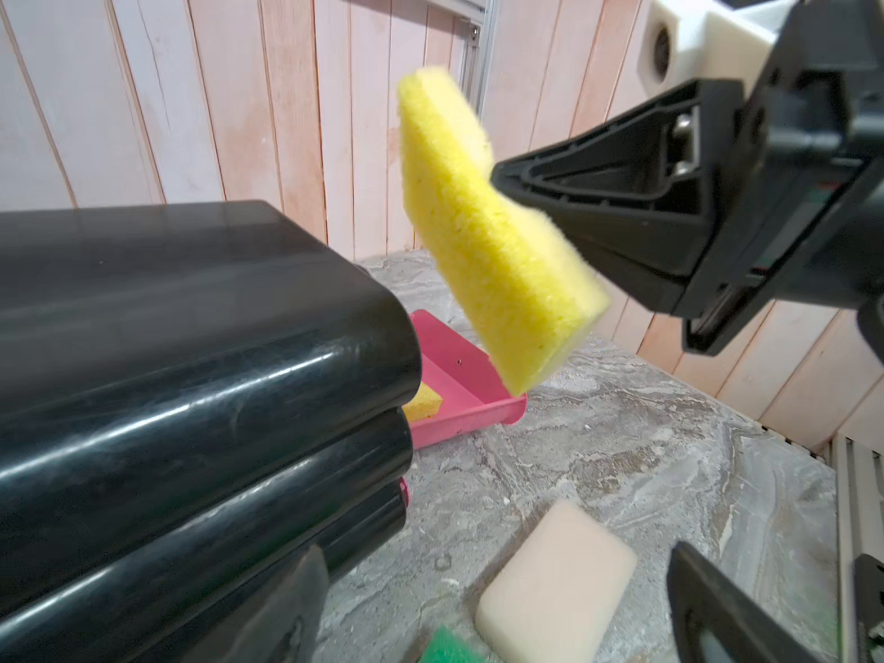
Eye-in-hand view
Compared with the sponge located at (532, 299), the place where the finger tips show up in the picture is lower.
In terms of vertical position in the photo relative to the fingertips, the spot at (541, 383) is further up.
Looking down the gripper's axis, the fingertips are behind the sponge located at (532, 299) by 6 cm.
